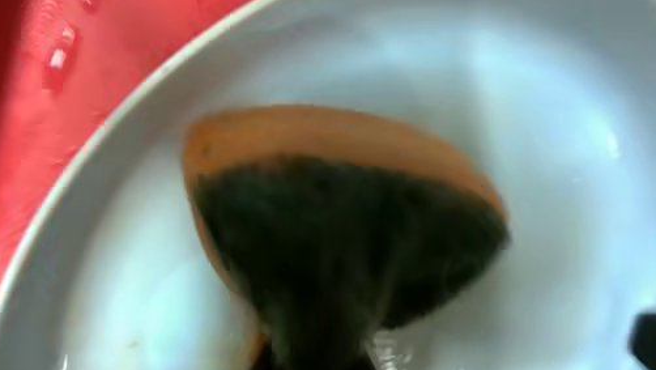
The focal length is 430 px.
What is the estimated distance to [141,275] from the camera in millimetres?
89

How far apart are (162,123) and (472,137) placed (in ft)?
0.237

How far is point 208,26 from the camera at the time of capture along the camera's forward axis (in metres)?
0.079

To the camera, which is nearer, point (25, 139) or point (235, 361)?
point (25, 139)

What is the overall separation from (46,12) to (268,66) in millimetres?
39

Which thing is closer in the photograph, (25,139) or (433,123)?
(25,139)

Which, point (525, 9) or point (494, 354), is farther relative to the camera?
point (494, 354)

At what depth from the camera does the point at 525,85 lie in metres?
0.104

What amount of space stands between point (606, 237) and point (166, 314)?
0.124 m

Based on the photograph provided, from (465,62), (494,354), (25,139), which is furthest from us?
(494,354)

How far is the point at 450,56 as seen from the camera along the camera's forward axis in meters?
0.096

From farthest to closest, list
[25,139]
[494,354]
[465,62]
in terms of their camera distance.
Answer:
[494,354]
[465,62]
[25,139]

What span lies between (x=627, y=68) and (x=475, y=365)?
89 mm

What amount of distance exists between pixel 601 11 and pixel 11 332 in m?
0.141

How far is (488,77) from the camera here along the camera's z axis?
10.1 cm

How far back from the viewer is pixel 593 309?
0.440 ft

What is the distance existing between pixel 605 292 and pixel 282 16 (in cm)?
12.7

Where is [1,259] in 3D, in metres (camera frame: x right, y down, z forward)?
(-0.062, 0.014, 0.077)

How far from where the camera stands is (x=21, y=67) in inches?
2.81

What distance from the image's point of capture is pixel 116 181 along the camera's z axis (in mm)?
82

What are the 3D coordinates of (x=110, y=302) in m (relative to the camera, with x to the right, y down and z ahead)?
(-0.047, 0.025, 0.088)

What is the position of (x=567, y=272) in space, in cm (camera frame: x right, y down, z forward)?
(7.1, 2.6, 12.7)

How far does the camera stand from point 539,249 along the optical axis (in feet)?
0.400
